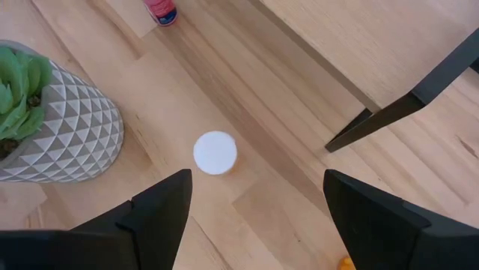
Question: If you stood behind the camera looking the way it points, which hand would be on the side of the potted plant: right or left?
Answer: left

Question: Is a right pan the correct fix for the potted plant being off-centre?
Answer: no

